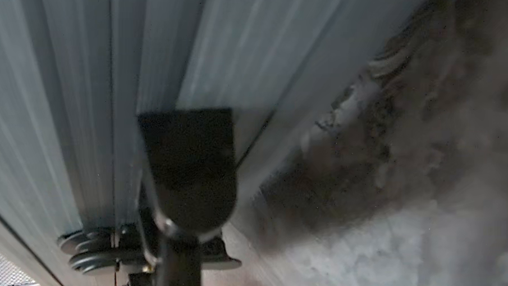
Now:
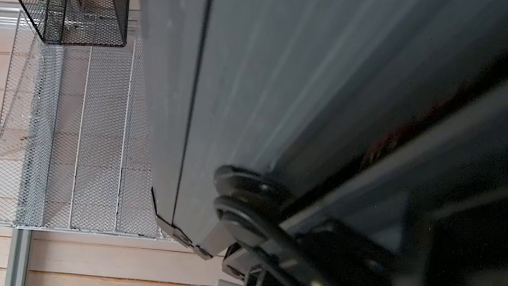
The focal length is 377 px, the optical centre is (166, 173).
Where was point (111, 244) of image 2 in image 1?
out of view
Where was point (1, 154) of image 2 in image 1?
out of view
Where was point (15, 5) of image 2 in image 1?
out of view
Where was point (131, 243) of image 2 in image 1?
out of view
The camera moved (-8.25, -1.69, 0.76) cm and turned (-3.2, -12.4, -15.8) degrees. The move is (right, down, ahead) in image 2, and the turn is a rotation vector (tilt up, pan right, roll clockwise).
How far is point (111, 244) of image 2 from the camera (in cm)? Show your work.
Match in image 1: out of view, so can't triangulate
Depth ≈ 65.6 cm
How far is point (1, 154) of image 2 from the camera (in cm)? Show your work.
Match in image 1: out of view, so can't triangulate
Depth ≈ 59.9 cm
